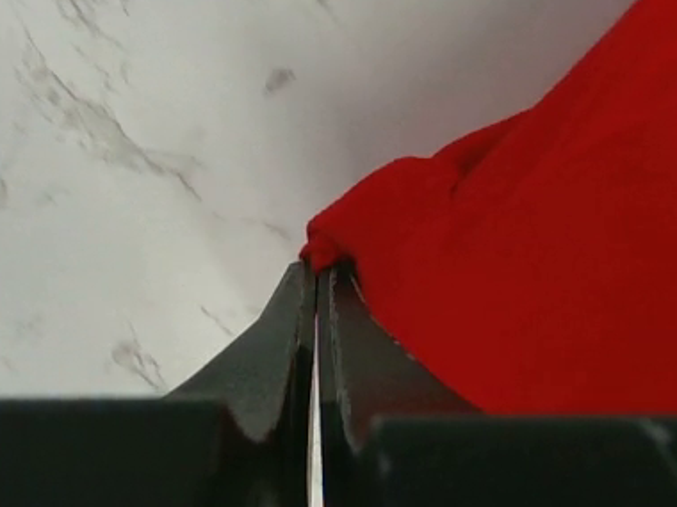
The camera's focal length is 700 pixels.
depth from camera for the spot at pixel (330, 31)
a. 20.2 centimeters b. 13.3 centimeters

a. 20.2 centimeters

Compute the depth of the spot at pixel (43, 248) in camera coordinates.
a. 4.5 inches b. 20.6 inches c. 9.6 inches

c. 9.6 inches

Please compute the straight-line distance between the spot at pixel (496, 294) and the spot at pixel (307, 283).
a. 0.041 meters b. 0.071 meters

b. 0.071 meters

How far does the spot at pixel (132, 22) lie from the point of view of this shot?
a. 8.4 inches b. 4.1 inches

a. 8.4 inches

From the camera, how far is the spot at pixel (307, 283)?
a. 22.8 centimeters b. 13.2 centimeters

b. 13.2 centimeters

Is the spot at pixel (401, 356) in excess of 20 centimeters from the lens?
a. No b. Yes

a. No

